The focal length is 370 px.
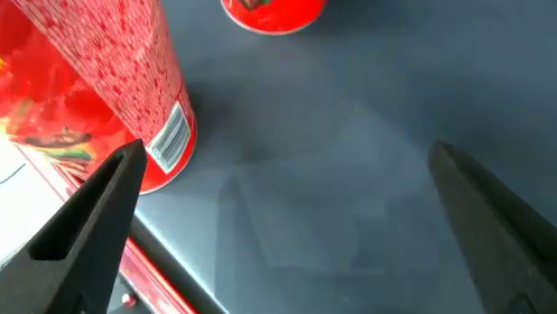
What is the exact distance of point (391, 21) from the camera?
230 mm

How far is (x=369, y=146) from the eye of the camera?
201 mm

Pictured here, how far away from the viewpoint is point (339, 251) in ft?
0.598

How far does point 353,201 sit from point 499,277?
0.342ft

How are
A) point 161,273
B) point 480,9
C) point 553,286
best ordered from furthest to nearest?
1. point 480,9
2. point 161,273
3. point 553,286

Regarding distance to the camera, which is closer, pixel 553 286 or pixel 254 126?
pixel 553 286

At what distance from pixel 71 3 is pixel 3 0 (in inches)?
0.56

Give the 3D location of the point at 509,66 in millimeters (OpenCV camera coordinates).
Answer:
(135, -53, 223)

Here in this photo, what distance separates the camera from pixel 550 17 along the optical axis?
0.236 m

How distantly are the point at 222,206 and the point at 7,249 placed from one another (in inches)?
48.66

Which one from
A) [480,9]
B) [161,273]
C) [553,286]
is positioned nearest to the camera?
[553,286]

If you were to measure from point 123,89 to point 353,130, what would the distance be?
12.7 cm

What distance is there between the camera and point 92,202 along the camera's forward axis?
8.9 cm

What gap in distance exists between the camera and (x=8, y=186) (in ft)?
3.707

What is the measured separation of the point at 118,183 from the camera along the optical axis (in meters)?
0.095

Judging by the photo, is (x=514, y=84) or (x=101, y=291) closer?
(x=101, y=291)

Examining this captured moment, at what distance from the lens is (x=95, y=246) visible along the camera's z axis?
0.269ft

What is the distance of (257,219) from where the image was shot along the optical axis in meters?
0.185

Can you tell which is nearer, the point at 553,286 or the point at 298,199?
the point at 553,286

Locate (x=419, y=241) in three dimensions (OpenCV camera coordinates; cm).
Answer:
(7.0, 4.3, 18.6)

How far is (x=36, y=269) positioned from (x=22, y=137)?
55 millimetres

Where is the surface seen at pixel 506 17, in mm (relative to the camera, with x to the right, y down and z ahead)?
(140, -86, 235)
